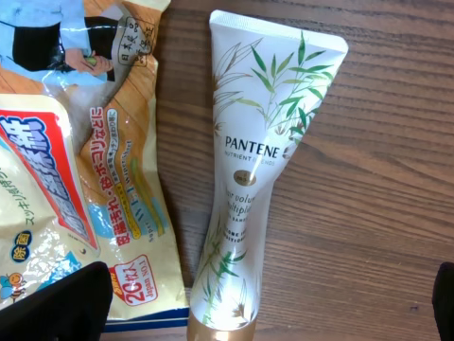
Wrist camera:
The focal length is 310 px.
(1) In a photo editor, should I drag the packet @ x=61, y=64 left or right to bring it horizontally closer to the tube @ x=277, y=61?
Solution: right
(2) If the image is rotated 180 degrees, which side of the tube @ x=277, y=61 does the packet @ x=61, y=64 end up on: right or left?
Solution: right
